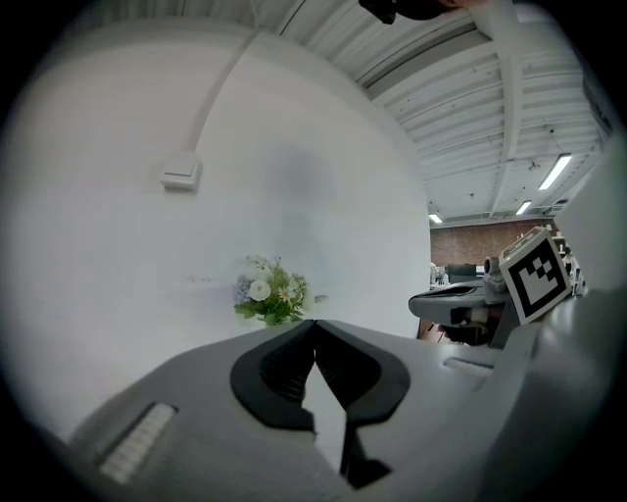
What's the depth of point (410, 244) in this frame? 1.000 metres
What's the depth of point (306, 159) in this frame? 0.495 metres
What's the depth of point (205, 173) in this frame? 0.314 metres
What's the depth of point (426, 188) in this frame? 2.627 metres
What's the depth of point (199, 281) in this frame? 0.309 metres
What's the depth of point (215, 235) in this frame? 0.334 metres
